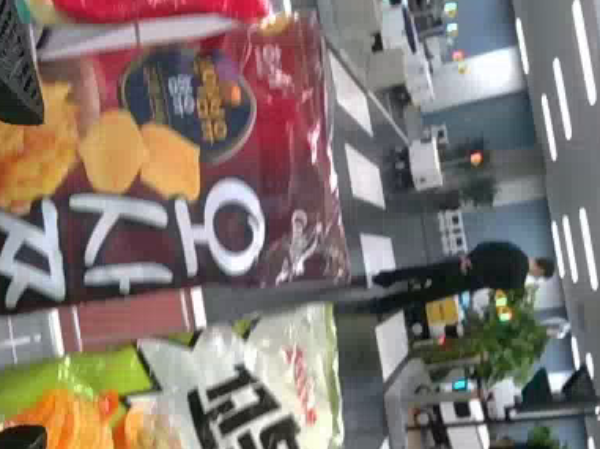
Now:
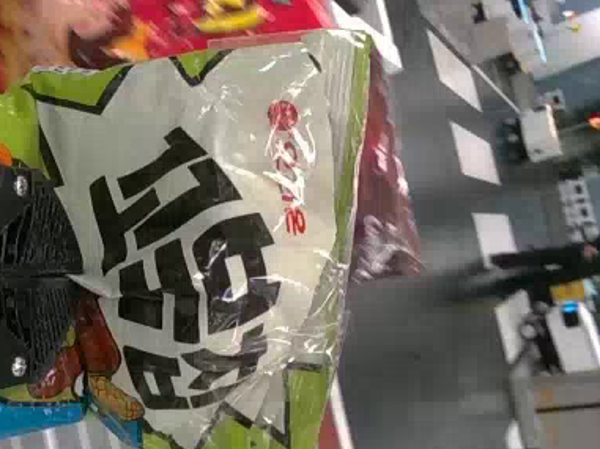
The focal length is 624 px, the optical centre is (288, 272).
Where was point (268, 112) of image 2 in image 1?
moved
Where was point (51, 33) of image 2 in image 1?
out of view
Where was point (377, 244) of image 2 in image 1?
[305, 246]
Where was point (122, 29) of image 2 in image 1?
out of view
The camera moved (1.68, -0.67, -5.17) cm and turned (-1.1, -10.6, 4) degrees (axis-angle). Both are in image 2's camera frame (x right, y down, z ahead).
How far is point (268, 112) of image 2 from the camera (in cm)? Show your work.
In image 1: it moved, so can't triangulate
Depth by eye ≈ 19.7 cm
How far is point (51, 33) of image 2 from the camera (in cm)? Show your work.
In image 1: out of view, so can't triangulate
Depth by eye ≈ 35.9 cm
